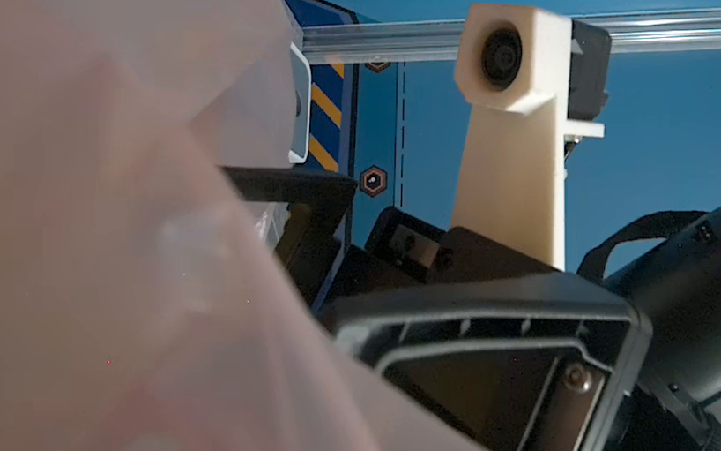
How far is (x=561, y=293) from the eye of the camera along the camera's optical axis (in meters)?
0.134

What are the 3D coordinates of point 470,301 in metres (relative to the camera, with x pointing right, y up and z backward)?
(0.023, -0.014, -0.121)

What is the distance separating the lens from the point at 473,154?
0.642 ft

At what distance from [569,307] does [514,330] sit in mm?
13

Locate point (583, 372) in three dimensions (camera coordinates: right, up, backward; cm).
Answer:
(5.3, -3.2, -13.5)

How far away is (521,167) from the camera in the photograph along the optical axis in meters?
0.184

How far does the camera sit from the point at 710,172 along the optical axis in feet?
2.615

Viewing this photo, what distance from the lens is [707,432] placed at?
22.1cm

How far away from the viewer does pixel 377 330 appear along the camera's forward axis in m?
0.113

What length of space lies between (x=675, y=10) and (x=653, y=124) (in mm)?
172

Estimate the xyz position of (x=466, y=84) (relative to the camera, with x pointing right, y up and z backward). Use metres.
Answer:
(0.037, 0.045, -0.195)

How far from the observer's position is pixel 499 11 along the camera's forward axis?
18.3 cm

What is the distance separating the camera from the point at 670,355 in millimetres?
209

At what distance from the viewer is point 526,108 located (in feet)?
0.592
